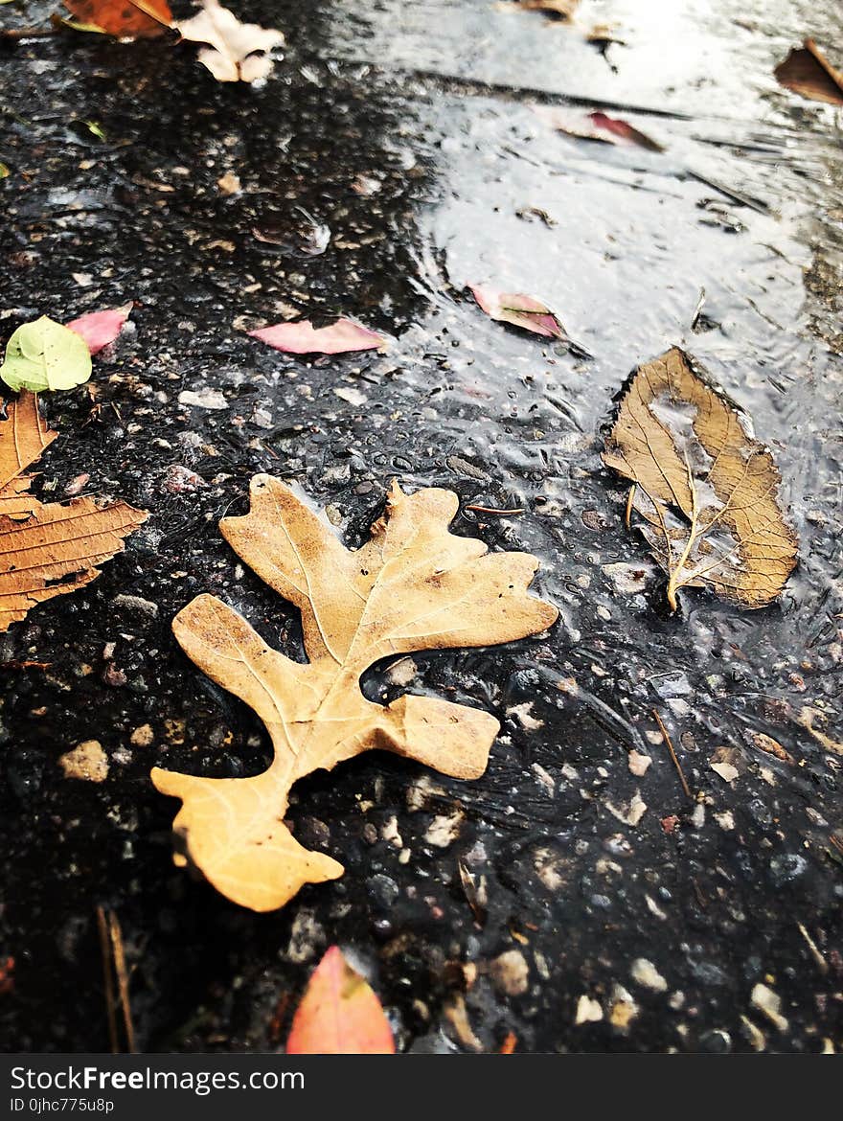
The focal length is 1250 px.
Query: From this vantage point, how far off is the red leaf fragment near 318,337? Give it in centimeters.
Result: 38.6cm.
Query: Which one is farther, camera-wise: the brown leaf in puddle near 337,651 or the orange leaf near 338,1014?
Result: The brown leaf in puddle.
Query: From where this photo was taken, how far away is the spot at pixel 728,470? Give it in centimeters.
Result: 35.0cm.
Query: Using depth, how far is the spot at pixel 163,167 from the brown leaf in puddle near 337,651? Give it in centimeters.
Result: 23.8cm.
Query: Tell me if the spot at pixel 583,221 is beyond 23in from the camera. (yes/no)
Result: No.
